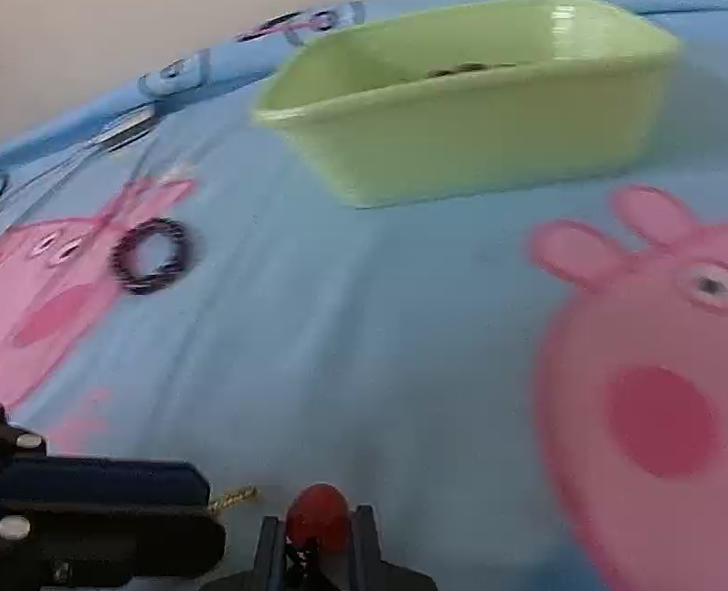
Between point (307, 213) and point (594, 153), what's the distance in inches? Roughly is fine. Answer in JSON.
=> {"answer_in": 5}
Of the two, point (307, 213) and point (145, 128), which one is farther back? Answer in JSON.
=> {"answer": "point (145, 128)"}
From the camera's point of view, how much farther is point (594, 153) than point (381, 498) in inches? Roughly is fine. Answer in JSON.
=> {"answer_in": 3}
Camera distance of point (62, 523) in inches? Roughly is fine. Answer in JSON.
=> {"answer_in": 4}
Report the depth value at point (634, 443). (Unit: inches) Roughly is fine. Answer in JSON.
=> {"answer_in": 5}
Is the gap between the camera and point (377, 450) smaller than 10 inches? Answer in JSON.
=> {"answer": true}
I'd like to know the distance between point (62, 523) and point (377, 450). (Unit: inches) Roughly is fine. Answer in JSON.
=> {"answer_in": 3}
